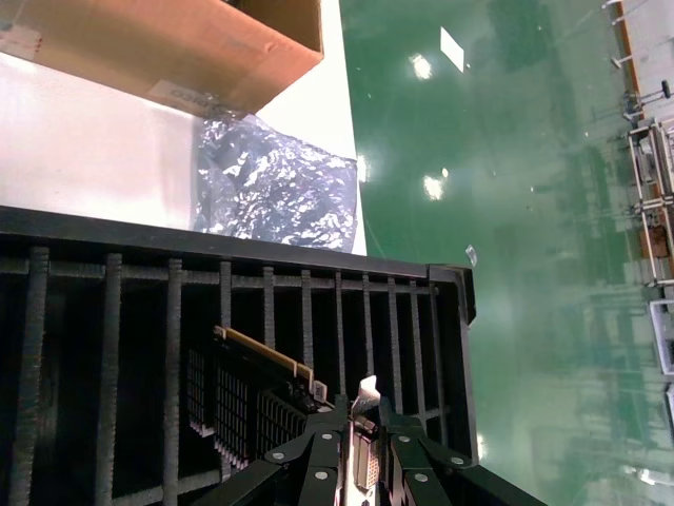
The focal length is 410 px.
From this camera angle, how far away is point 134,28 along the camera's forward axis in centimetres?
32.1

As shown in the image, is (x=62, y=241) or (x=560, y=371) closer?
(x=62, y=241)

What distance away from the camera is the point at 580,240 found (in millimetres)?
4008

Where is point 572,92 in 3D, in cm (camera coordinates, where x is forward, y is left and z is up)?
(466.6, -266.3, 186.7)

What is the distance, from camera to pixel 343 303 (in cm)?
42.1

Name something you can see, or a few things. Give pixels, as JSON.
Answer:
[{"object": "graphics card", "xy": [244, 393]}]

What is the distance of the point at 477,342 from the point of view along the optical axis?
7.540 ft

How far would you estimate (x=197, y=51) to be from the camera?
0.348 metres

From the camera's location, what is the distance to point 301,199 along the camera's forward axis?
50.8cm

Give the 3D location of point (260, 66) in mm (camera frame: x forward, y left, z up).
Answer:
(373, 71, 171)

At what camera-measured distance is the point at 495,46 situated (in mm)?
3144

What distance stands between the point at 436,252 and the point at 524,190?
1464 mm

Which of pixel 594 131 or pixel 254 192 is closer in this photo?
pixel 254 192

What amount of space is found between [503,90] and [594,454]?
3098 mm

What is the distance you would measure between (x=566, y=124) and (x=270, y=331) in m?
4.823

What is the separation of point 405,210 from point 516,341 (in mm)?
1332

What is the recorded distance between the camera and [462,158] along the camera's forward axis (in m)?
2.463

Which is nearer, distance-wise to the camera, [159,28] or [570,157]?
[159,28]
